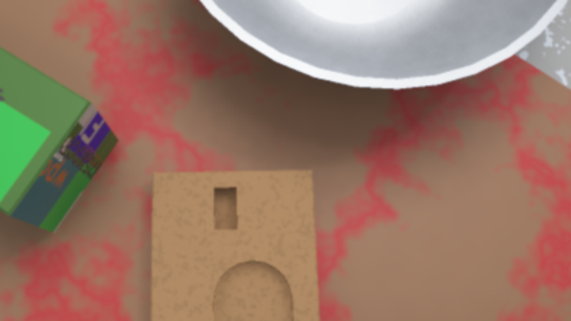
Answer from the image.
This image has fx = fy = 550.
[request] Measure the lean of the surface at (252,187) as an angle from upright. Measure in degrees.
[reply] 90 deg
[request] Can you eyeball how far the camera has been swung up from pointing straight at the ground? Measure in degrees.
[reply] 15 deg
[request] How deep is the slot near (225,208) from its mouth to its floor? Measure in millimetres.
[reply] 6 mm
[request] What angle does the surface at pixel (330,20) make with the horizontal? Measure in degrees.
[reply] 4 deg
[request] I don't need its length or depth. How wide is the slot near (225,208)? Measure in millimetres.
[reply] 8 mm
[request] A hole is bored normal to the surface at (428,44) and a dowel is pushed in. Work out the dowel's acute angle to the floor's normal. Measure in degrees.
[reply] 43 deg
